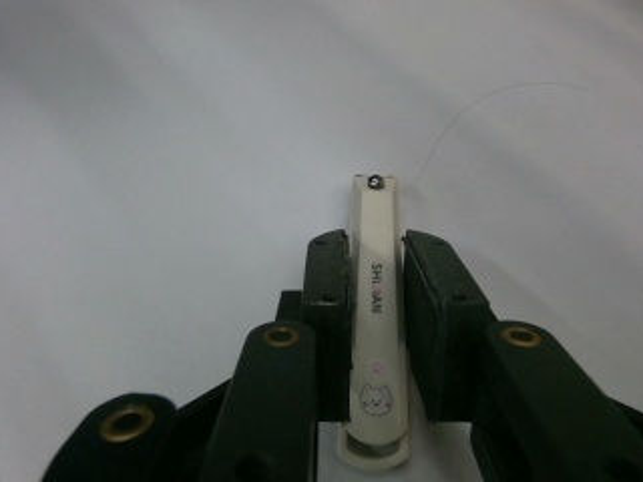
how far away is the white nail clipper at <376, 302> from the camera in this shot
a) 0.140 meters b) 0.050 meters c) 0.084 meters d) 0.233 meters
c)
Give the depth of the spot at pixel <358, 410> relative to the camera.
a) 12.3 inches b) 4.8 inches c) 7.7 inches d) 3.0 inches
d)
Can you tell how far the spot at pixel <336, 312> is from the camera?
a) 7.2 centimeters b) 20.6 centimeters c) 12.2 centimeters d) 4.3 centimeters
a)
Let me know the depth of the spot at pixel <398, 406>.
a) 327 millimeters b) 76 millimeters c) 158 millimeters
b)
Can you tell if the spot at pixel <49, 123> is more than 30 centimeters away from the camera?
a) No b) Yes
a)
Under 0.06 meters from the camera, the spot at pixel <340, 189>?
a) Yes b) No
b)
